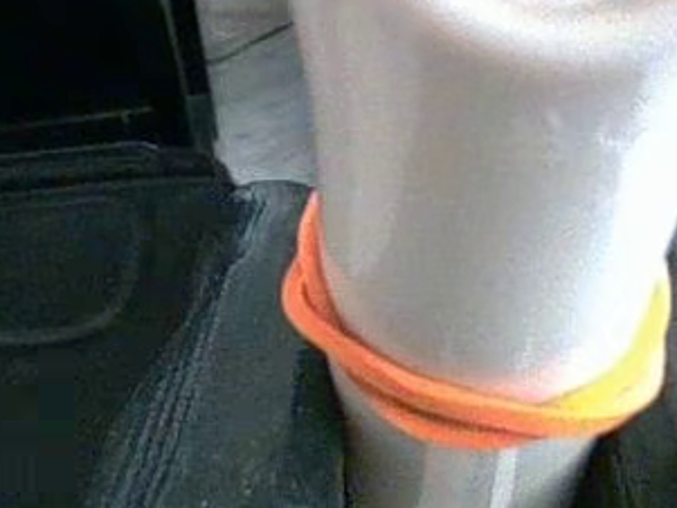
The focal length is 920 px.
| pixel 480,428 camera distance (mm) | 62 |
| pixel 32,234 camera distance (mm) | 868 |
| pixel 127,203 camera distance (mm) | 887 |
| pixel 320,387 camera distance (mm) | 66 |
